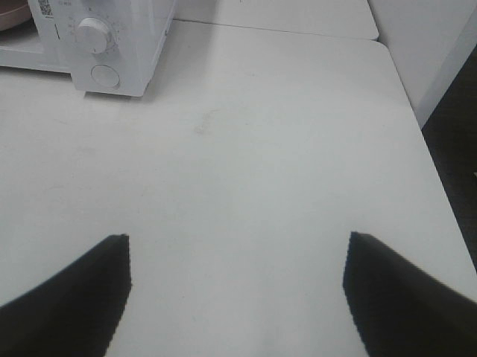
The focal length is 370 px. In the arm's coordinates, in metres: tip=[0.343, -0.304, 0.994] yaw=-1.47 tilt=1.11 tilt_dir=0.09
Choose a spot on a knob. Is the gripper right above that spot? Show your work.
Knob: pixel (95, 33)
Going straight down, the gripper lands: below the picture
Offset right in the picture ≈ -0.151 m
Offset up in the picture ≈ 0.332 m
Picture right, in the arm's axes = (cos(yaw), sin(yaw)) = (cos(-1.47), sin(-1.47)) = (0.101, -0.995)
Picture up, in the arm's axes = (-sin(yaw), cos(yaw)) = (0.995, 0.101)
Move = offset right × picture right + offset up × picture up = -0.151 × (0.101, -0.995) + 0.332 × (0.995, 0.101) = (0.315, 0.184) m
Target = tip + move = (0.343, -0.304) + (0.315, 0.184) = (0.658, -0.120) m
Length of the move = √(0.315² + 0.184²) = 0.365 m
Lined up (within 0.02 m)? 0.365 ≥ 0.02, so no
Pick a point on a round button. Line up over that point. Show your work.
Round button: pixel (106, 76)
Going straight down, the gripper lands: below the picture
Offset right in the picture ≈ -0.158 m
Offset up in the picture ≈ 0.349 m
Picture right, in the arm's axes = (cos(yaw), sin(yaw)) = (cos(-1.47), sin(-1.47)) = (0.101, -0.995)
Picture up, in the arm's axes = (-sin(yaw), cos(yaw)) = (0.995, 0.101)
Move = offset right × picture right + offset up × picture up = -0.158 × (0.101, -0.995) + 0.349 × (0.995, 0.101) = (0.331, 0.192) m
Target = tip + move = (0.343, -0.304) + (0.331, 0.192) = (0.674, -0.112) m
Length of the move = √(0.331² + 0.192²) = 0.383 m
Lined up to begin with (within 0.02 m)? 0.383 ≥ 0.02, so no
